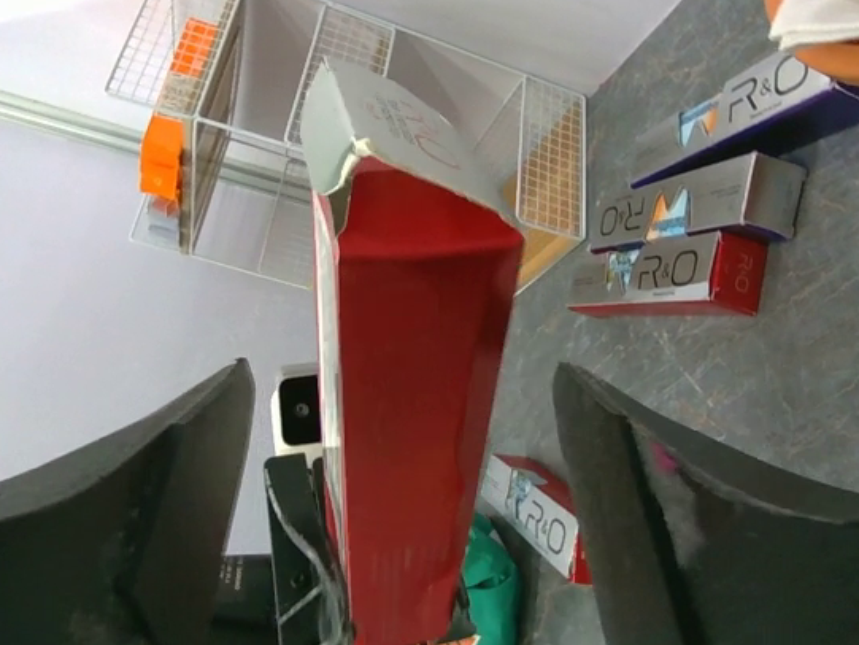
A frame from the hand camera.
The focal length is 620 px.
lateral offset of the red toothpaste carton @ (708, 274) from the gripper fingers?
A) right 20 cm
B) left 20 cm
A
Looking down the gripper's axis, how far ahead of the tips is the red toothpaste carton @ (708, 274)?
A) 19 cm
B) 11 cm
A
